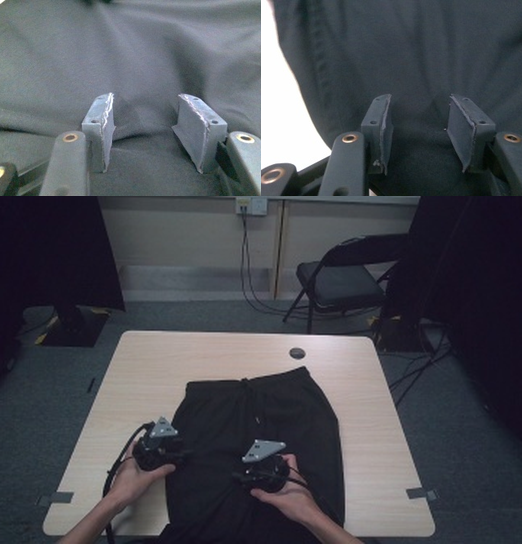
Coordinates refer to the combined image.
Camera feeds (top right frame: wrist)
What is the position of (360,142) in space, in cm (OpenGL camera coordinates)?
(-1.2, -1.7, -6.7)

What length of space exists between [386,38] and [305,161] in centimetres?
12.0

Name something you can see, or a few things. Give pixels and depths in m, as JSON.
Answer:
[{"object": "dark cloth", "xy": [435, 61], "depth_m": 0.155}]

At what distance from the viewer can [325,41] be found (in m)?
0.163

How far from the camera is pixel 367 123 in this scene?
0.244ft

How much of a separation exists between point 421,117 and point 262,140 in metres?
0.111

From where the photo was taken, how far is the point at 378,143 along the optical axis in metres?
0.074

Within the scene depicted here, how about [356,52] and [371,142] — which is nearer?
[371,142]

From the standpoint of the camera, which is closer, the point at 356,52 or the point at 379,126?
the point at 379,126

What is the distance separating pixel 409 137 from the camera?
112 mm

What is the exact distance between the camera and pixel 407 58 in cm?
15.5

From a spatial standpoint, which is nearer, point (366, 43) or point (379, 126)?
point (379, 126)

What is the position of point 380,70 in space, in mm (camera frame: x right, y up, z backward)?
(-9, 23, -148)

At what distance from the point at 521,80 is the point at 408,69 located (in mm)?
101

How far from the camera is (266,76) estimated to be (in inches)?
5.86

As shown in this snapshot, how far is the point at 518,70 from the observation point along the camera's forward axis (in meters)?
0.154

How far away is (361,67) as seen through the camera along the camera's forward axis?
0.148m

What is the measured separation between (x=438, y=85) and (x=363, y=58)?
68 millimetres
